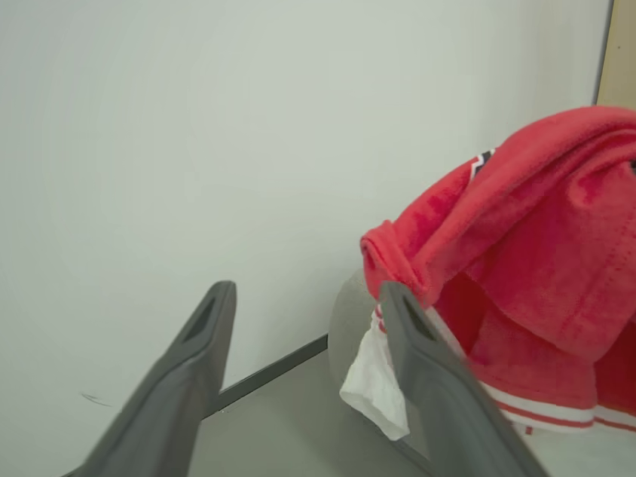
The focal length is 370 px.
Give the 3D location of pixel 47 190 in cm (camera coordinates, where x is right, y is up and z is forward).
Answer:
(-42.4, 7.5, 56.3)

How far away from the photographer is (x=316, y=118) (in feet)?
2.703

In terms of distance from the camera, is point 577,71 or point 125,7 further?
point 577,71

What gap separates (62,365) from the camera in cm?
63.4

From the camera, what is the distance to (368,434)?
0.764 m

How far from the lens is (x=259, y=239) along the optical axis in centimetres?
82.2

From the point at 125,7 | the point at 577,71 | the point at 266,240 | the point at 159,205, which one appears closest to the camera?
the point at 125,7

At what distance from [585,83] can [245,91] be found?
1.506m

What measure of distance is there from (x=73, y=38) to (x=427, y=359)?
67.2 centimetres

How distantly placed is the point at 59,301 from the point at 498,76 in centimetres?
131.6

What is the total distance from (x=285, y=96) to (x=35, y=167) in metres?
0.463

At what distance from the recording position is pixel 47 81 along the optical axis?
52.4 cm

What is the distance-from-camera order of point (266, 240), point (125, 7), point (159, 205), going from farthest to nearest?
1. point (266, 240)
2. point (159, 205)
3. point (125, 7)

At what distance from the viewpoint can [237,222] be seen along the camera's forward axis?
778mm

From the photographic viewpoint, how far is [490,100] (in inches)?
46.79

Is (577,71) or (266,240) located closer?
(266,240)

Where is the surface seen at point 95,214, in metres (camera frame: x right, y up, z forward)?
(-0.375, 0.040, 0.612)

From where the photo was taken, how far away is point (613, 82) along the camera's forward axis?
1322 millimetres

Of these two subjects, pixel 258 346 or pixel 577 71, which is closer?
pixel 258 346

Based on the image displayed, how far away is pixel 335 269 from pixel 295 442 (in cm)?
42.3

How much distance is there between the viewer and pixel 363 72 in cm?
85.7

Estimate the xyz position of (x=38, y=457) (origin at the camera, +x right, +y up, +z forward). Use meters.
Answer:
(-0.512, -0.401, 0.642)

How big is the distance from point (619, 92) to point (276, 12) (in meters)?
1.337
